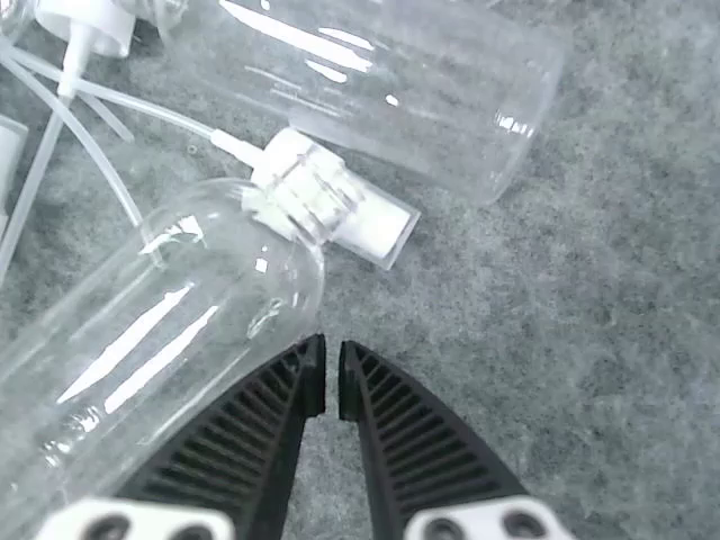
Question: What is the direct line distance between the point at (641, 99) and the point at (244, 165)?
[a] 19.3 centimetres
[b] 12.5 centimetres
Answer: [b] 12.5 centimetres

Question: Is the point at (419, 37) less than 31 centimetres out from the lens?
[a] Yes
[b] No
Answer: [a] Yes

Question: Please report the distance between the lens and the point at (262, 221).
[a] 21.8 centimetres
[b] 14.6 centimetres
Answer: [b] 14.6 centimetres

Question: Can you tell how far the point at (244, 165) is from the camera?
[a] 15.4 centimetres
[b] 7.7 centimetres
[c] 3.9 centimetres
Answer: [a] 15.4 centimetres

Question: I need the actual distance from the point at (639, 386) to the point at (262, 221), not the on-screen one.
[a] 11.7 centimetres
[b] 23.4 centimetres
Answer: [a] 11.7 centimetres

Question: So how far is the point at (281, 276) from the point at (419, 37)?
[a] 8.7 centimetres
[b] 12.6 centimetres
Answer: [a] 8.7 centimetres

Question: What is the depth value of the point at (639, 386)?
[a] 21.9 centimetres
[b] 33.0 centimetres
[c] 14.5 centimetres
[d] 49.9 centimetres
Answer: [c] 14.5 centimetres

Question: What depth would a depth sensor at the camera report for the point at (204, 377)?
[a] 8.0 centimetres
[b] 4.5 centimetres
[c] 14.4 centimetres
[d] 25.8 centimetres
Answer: [c] 14.4 centimetres

